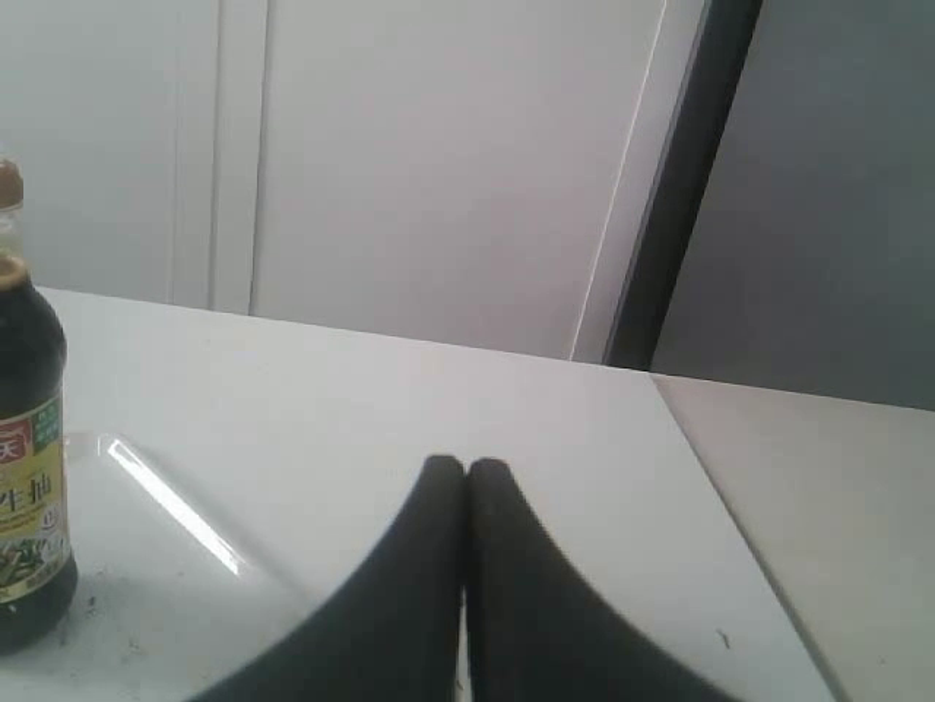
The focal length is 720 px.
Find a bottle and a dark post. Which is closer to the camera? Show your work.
Bottle: at (28, 484), depth ≈ 31.8 cm
Dark post: at (684, 176), depth ≈ 108.9 cm
Comparison: 31.8 < 108.9
Closer to the camera: bottle
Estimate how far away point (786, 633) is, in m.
0.449
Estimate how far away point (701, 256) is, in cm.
111.5
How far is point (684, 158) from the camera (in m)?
1.079
